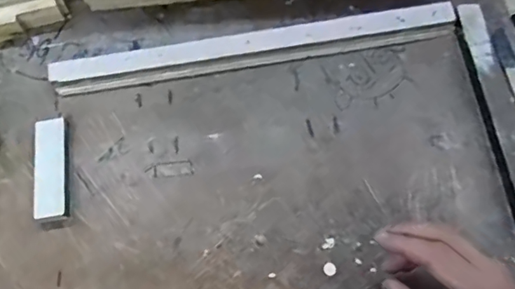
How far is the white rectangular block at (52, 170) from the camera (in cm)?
51.4
